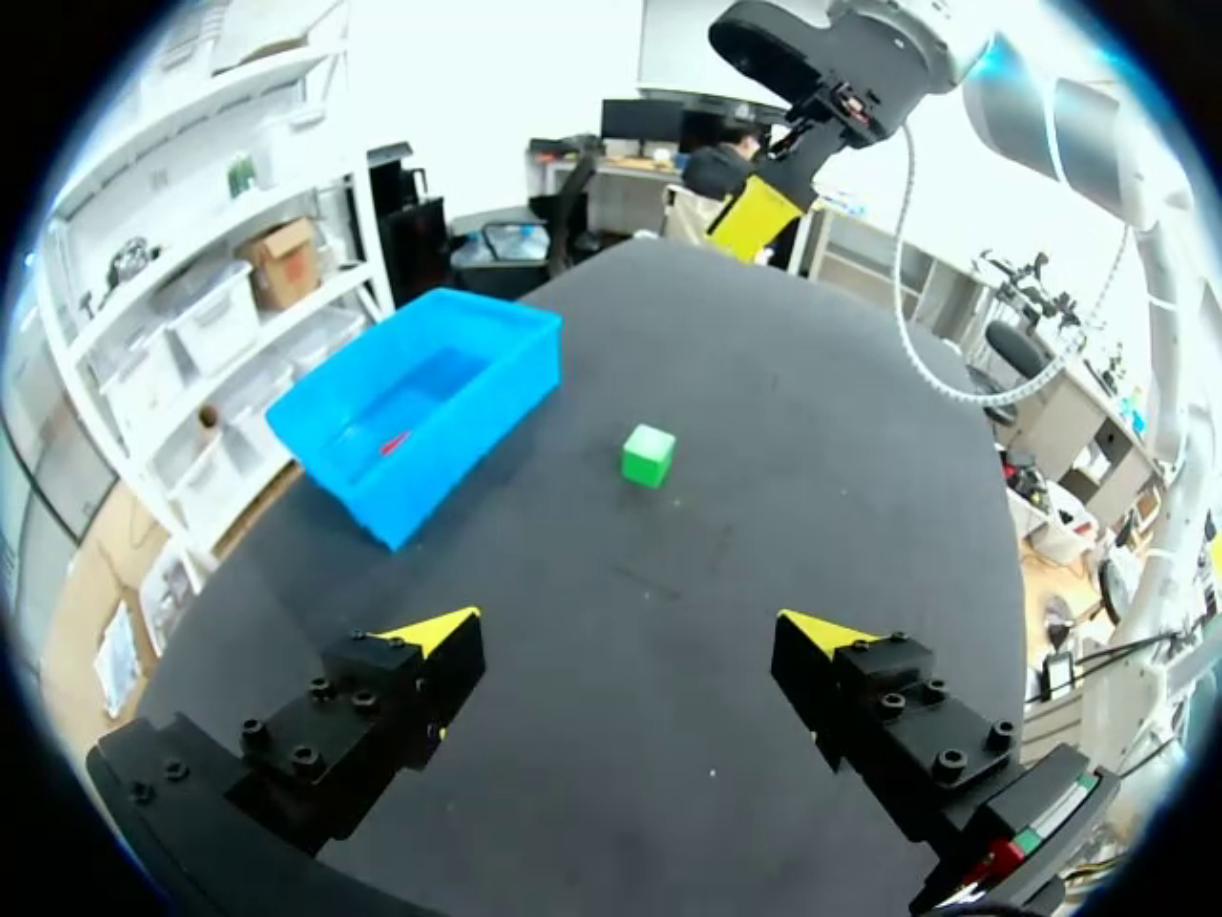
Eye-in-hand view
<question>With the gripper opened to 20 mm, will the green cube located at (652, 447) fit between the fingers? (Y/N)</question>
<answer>N</answer>
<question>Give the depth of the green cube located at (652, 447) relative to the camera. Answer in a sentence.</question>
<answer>The green cube located at (652, 447) lies at roughly 288 mm from the camera.</answer>
